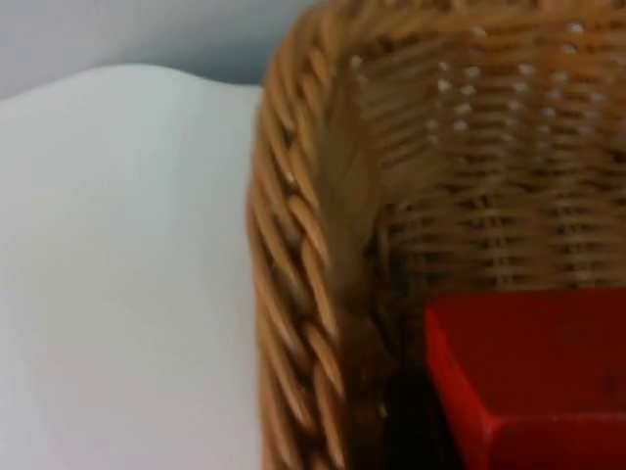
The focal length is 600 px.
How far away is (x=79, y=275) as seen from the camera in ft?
0.540

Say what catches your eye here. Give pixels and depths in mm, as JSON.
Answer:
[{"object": "woven wall", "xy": [313, 255], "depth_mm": 102}, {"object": "red cube", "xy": [533, 376], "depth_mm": 89}]

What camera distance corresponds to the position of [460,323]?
10.8 centimetres

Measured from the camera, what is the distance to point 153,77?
0.185 metres

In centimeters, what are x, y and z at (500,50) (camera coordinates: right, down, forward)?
(4.1, -4.3, 13.4)

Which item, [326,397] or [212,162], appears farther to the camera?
[212,162]

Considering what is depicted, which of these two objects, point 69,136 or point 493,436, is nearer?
point 493,436

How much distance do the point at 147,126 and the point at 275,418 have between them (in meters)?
0.114

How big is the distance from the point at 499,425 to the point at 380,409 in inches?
1.51

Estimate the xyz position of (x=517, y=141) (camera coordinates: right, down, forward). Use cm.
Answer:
(5.2, -2.7, 15.7)

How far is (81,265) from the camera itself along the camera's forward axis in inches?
6.51

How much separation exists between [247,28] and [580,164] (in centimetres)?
11.0

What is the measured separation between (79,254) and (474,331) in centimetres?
11.2

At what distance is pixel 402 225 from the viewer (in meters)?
0.164

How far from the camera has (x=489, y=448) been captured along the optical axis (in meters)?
0.080

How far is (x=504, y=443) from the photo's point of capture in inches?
3.15

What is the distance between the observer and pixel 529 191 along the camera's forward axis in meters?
0.169

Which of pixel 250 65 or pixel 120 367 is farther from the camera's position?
pixel 250 65
